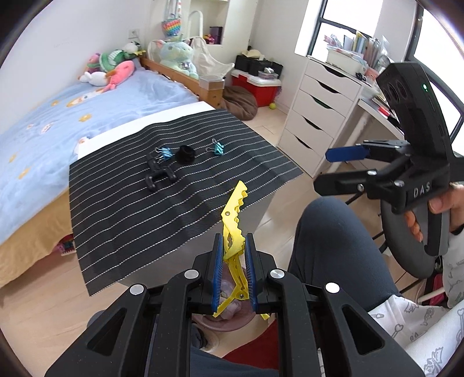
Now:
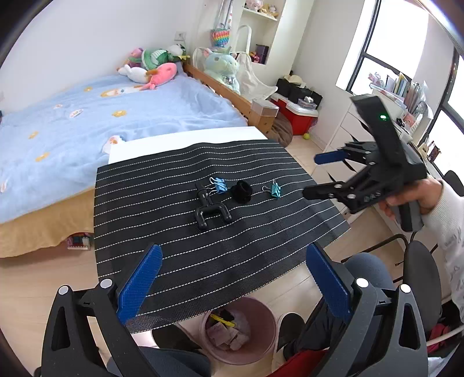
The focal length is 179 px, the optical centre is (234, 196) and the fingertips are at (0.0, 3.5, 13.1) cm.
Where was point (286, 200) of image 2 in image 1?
[230, 155]
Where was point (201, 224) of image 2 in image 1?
[150, 186]
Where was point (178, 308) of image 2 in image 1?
[135, 258]
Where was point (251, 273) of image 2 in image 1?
[196, 219]
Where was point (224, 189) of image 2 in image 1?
[169, 156]
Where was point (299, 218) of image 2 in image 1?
[244, 169]
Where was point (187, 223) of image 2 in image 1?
[140, 188]
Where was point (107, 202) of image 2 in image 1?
[79, 189]
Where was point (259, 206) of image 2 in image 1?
[203, 165]
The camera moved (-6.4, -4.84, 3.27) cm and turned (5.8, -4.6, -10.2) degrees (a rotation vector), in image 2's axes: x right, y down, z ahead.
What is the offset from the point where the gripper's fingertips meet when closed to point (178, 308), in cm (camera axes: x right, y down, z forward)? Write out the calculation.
Match in image 1: (135, 258)
Lens distortion: too large to triangulate
Depth by eye ≈ 16.8 cm
Right of the camera ≈ -6.4 cm
Down from the camera ≈ 12.7 cm
Offset = (right, down, depth) − fingertips = (-6.4, 12.7, 16.8) − (0.0, 3.5, 13.1) = (-6.4, 9.2, 3.7) cm
Is that point where the fingertips would close? no
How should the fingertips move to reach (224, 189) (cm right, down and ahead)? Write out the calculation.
Match in image 1: (169, 156)
Lens distortion: too large to triangulate
Depth by eye ≈ 28.6 cm
Right of the camera = (x − centre x) × depth / focal length = (224 − 234) × 28.6 / 179 = -1.6 cm
Down from the camera = (y − centre y) × depth / focal length = (189 − 196) × 28.6 / 179 = -1.1 cm
Offset = (right, down, depth) − fingertips = (-1.6, -1.1, 28.6) − (0.0, 3.5, 13.1) = (-1.6, -4.6, 15.5) cm
Is that point where the fingertips would close? no
